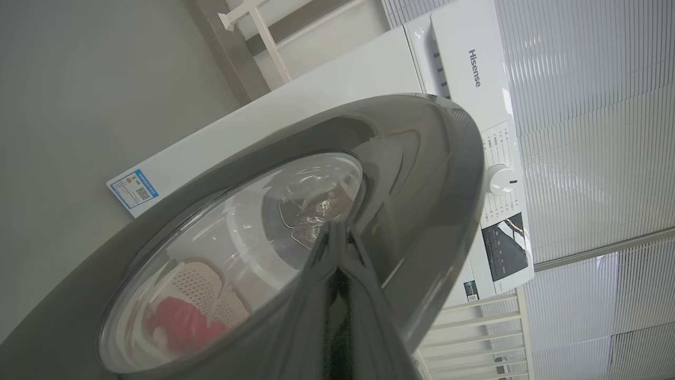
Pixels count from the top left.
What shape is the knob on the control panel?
The knob is round.
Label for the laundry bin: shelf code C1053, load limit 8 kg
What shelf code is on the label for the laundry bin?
C1053
Report the point-to-point distance between the dial near x=501, y=179 and the spot at x=150, y=198. Reply in plain English.
Best guess: 24.8 in.
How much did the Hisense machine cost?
The photo can't tell me that.
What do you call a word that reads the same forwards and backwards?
A word that reads the same in both directions is called a palindrome.
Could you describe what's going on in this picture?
A tilted, close-up view shows a white Hisense washing machine with its dark-rimmed door in the foreground. Something pinkish-red can be seen through the clear part of the door, and dark gripper fingers reach in from the bottom edge. White rails and ribbed, translucent-looking panels surround the machine.
